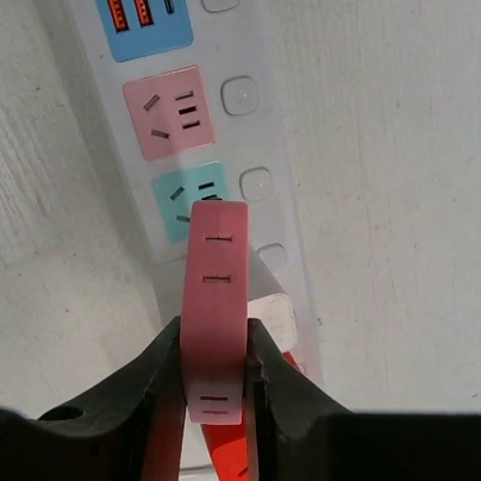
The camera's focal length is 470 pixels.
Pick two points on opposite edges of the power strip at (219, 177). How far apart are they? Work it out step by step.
Real size ≈ 8.3 cm
Opposite edges: (130, 191), (289, 167)
Size in the image = √((289 - 130)² + (191 - 167)²) = 161 px
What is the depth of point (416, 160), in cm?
27.7
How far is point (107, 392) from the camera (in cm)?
8.6
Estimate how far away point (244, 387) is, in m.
0.11
